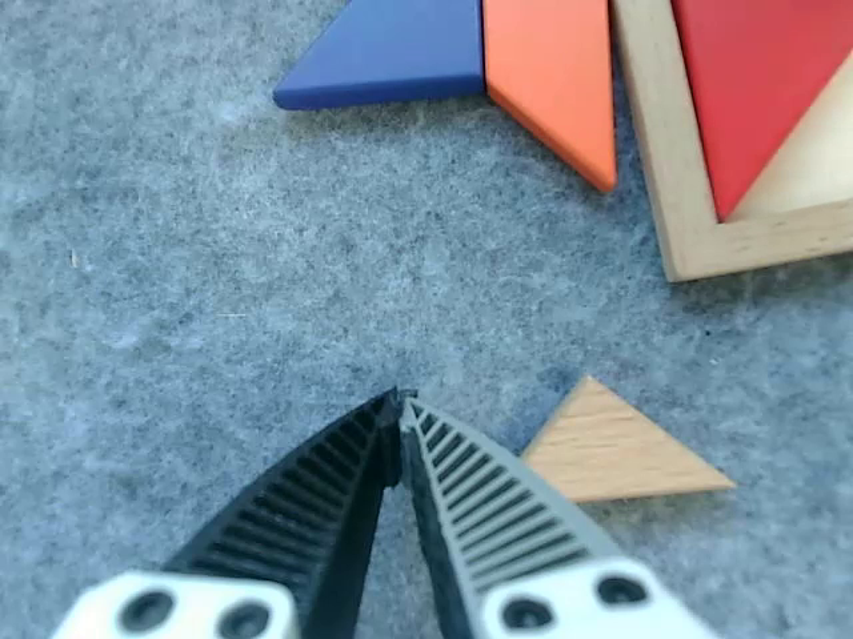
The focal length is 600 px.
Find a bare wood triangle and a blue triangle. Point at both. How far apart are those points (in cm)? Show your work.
Bare wood triangle: pixel (613, 446), depth ≈ 11.5 cm
Blue triangle: pixel (393, 60), depth ≈ 12.5 cm
Gap across the image ≈ 8.9 cm
Depth gap = 12.5 - 11.5 = 1.0 cm
Distance = sqrt(gap across the image^2 + depth gap^2) = sqrt(8.9^2 + 1.0^2) = 9.0 cm
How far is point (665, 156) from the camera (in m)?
0.116
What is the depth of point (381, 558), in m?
0.125
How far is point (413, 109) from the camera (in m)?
0.131
